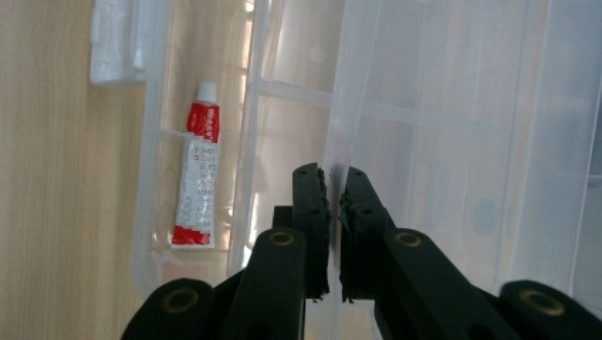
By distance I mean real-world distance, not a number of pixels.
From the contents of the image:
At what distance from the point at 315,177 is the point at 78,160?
0.675 ft

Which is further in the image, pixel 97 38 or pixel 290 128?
pixel 290 128

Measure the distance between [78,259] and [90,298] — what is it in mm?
31

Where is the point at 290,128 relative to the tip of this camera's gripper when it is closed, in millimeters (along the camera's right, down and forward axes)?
(-17, -41, 142)

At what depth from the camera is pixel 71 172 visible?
221 mm

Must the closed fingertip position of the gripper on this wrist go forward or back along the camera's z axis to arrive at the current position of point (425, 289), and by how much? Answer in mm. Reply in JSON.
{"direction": "back", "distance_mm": 58}

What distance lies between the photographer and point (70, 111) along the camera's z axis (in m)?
0.219

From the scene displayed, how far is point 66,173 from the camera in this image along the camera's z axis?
0.723 feet

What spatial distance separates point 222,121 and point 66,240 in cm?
14.5

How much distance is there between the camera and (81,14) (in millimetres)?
219

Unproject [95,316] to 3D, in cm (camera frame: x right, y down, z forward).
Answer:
(-15.5, 11.1, 23.2)

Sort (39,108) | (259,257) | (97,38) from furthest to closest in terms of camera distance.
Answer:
(39,108) > (97,38) > (259,257)

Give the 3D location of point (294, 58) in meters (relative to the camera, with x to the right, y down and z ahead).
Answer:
(-0.005, -0.091, 0.254)

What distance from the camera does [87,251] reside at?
22.8 centimetres

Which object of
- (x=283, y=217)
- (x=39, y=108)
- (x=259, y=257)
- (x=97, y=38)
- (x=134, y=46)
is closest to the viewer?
(x=259, y=257)

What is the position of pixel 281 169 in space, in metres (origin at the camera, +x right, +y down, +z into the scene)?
(-0.015, 0.000, 0.256)

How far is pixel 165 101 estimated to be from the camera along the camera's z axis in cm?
24.0

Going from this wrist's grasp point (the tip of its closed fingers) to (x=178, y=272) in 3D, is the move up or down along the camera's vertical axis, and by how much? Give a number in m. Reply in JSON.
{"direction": "down", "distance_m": 0.076}

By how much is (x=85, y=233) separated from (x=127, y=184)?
0.045 metres

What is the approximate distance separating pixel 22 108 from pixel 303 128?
7.78 inches

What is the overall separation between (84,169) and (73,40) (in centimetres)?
9.2

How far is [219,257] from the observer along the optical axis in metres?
0.261

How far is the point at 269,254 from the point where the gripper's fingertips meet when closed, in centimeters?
5.0

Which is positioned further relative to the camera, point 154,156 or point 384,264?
point 154,156

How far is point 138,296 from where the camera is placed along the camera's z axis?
0.242 metres

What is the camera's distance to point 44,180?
216 mm
